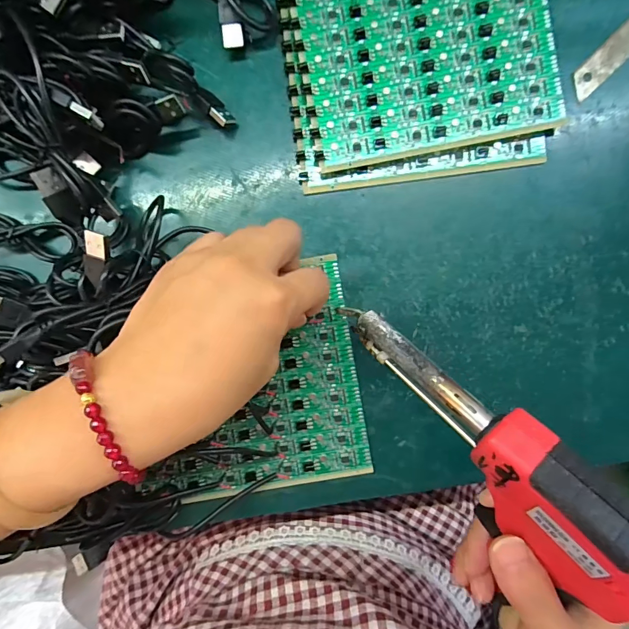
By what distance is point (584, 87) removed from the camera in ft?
0.853

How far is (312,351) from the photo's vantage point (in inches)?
10.16

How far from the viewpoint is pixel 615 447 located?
247 mm

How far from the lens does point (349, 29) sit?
0.258 meters

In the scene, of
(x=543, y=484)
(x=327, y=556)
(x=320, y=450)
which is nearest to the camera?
(x=543, y=484)

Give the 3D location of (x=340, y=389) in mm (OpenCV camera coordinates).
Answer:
(17, 49, 256)

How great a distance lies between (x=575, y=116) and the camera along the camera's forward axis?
0.259 meters

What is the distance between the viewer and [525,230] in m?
0.258

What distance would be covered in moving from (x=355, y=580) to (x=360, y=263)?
232 mm

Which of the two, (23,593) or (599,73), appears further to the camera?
(23,593)

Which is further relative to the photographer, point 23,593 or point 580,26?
point 23,593

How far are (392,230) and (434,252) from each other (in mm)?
31

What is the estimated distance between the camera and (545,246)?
0.845ft

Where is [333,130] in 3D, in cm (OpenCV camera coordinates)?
(1.2, -11.3, 25.6)

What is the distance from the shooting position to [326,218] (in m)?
0.262

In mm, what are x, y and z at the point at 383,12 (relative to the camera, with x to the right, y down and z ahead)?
(42, -183, 258)

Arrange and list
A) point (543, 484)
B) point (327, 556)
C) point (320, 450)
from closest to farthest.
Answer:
point (543, 484) < point (320, 450) < point (327, 556)

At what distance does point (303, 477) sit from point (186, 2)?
12.35 inches

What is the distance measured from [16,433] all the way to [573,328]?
305mm

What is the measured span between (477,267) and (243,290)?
161 millimetres

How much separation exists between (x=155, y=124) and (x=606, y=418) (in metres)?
0.333

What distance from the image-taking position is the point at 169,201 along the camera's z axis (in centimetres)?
26.8
